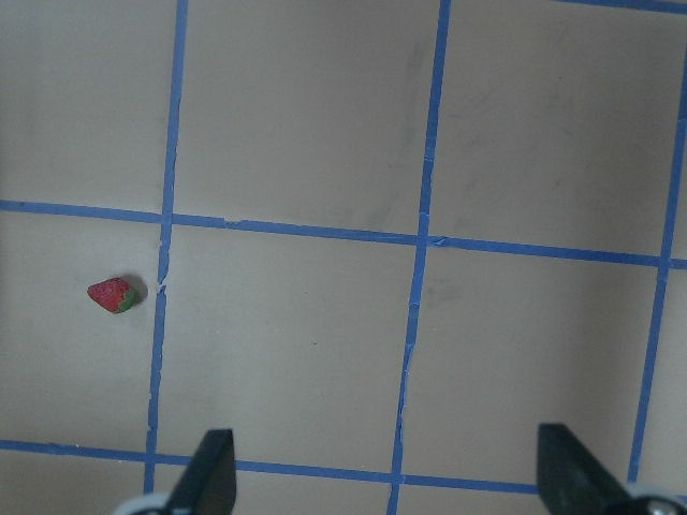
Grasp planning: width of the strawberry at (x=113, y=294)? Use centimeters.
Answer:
3.3cm
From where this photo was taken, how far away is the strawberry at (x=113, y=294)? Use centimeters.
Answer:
44.9cm
